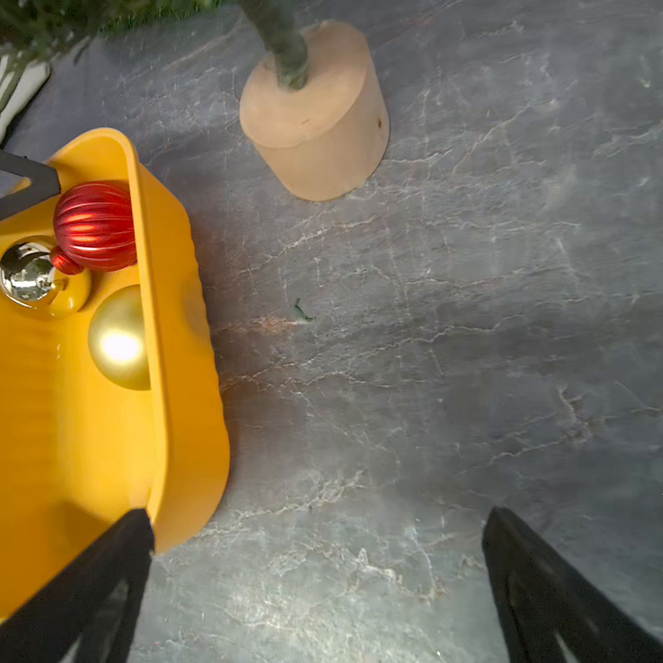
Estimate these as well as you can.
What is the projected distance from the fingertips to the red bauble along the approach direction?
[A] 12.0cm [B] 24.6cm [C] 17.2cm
C
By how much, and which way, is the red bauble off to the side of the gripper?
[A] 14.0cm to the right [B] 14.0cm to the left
B
